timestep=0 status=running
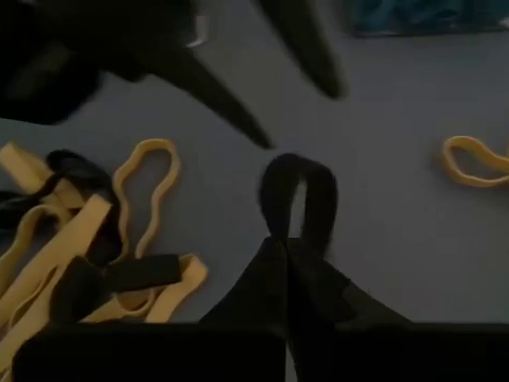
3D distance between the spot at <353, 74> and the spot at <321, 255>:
0.20 m
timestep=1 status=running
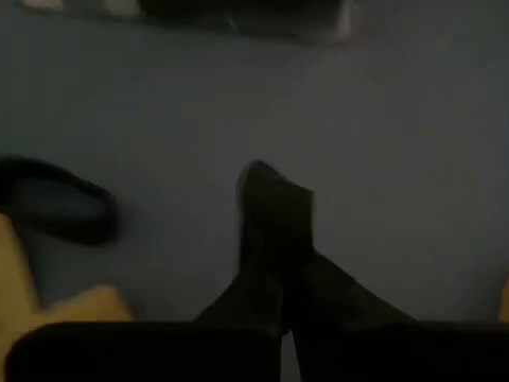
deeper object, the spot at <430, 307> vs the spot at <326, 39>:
The spot at <326, 39>
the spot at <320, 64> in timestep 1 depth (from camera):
0.20 m
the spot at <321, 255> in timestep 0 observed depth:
0.28 m
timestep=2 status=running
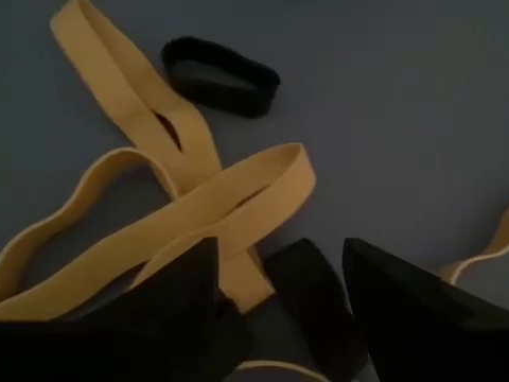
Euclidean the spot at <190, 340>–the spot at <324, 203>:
0.10 m
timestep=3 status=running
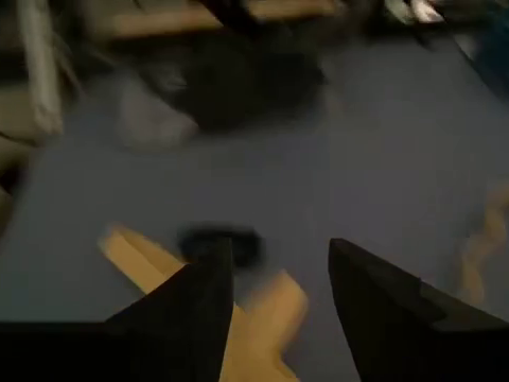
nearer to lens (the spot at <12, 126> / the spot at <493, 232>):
The spot at <493, 232>
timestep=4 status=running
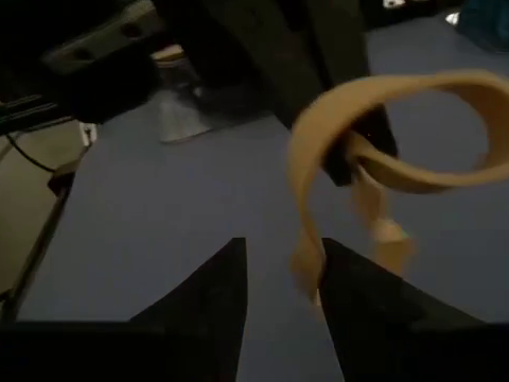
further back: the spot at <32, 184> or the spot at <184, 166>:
The spot at <32, 184>
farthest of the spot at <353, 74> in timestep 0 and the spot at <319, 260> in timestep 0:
The spot at <353, 74> in timestep 0
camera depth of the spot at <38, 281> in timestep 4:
0.27 m
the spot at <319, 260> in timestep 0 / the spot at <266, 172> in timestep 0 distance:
0.21 m
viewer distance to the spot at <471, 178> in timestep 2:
0.18 m
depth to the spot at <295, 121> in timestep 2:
0.17 m
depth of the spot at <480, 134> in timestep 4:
0.27 m
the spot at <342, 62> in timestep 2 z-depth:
0.19 m
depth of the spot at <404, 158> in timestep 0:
0.32 m
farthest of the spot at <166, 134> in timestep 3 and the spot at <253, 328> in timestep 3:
The spot at <166, 134> in timestep 3
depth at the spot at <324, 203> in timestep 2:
0.16 m
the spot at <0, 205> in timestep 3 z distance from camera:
0.28 m
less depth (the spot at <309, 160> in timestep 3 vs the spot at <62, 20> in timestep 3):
The spot at <309, 160> in timestep 3
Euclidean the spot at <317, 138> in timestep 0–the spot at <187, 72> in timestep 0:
0.23 m
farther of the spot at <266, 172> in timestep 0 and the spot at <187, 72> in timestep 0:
The spot at <266, 172> in timestep 0
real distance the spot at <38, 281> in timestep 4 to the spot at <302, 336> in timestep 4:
0.21 m
